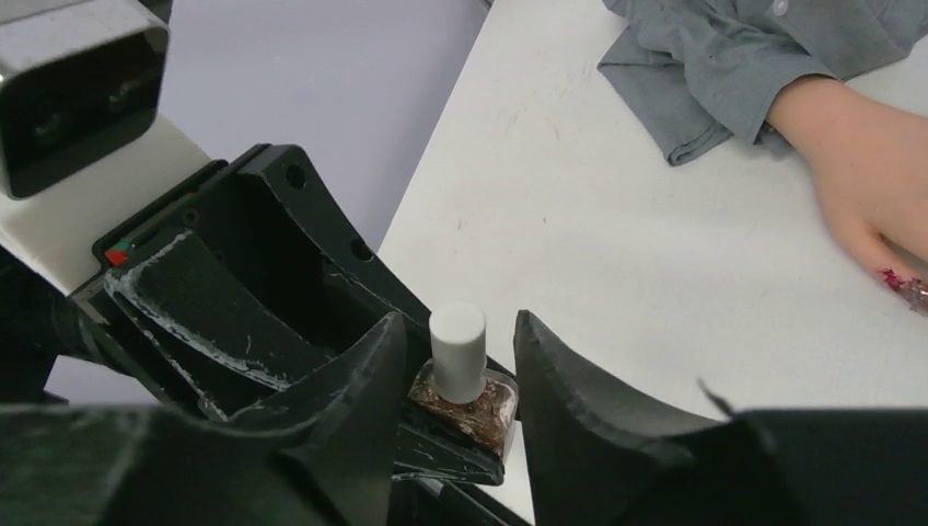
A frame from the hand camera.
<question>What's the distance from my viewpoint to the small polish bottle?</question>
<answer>14 cm</answer>
